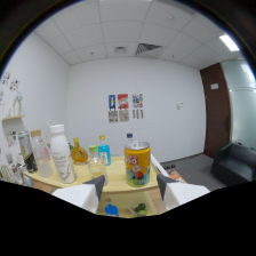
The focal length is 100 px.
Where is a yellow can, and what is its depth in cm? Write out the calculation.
Position in the image: (137, 164)
Edges: (126, 163), (150, 163)
Apparent size = 150 - 126 = 24 px
Physical size ≈ 4.8 cm
Depth = focal length * physical size / apparent size = 100 * 4.8 / 24 = 20.0 cm
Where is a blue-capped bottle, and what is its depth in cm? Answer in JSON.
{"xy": [103, 153], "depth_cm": 29.2}
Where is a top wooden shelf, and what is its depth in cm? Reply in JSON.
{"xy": [117, 182], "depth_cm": 21.6}
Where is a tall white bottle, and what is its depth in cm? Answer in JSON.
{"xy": [59, 153], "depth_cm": 18.1}
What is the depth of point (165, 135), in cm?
213.3
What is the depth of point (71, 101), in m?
1.84
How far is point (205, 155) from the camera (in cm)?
219.8
